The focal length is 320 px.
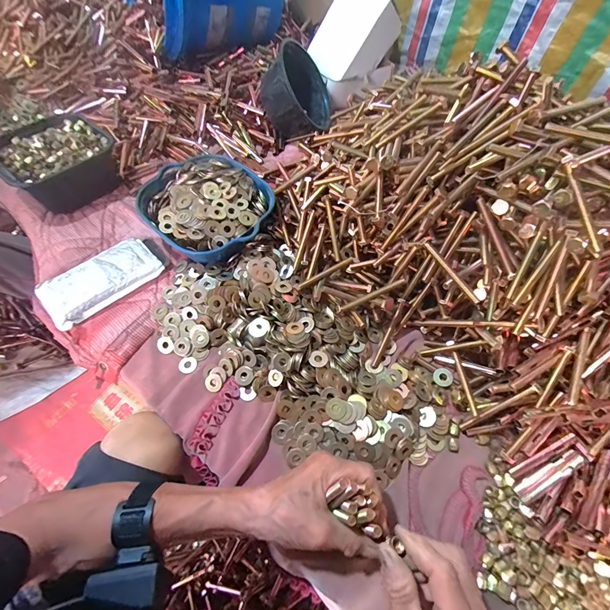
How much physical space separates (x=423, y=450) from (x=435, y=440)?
21mm

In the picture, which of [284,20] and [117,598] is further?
[284,20]

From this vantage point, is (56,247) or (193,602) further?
(193,602)

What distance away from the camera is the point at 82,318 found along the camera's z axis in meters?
0.458

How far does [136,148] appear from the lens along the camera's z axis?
2.023ft

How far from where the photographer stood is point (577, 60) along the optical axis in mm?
658

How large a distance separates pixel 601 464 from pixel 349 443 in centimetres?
26.9

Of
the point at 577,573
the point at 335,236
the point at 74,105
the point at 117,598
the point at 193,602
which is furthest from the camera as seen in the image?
the point at 74,105

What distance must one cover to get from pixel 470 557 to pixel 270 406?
11.00 inches

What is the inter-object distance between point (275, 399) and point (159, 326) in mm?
208

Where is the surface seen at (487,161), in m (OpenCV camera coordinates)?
(0.216, -0.170, 0.380)

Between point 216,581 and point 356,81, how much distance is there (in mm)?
1102

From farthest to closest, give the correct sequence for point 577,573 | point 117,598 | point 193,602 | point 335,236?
point 193,602, point 335,236, point 577,573, point 117,598

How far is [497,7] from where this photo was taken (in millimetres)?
687

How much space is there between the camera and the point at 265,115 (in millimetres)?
663

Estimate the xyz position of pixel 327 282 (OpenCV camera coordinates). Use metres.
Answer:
(0.034, -0.034, 0.489)

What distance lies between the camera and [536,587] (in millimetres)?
339

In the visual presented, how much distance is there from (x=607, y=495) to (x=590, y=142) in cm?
38.9

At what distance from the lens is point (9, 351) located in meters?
0.888

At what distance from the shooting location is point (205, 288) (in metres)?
0.471

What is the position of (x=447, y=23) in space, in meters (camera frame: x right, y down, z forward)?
(0.342, -0.675, 0.770)

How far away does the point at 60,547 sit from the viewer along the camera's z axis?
298mm

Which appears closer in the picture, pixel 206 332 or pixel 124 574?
pixel 124 574
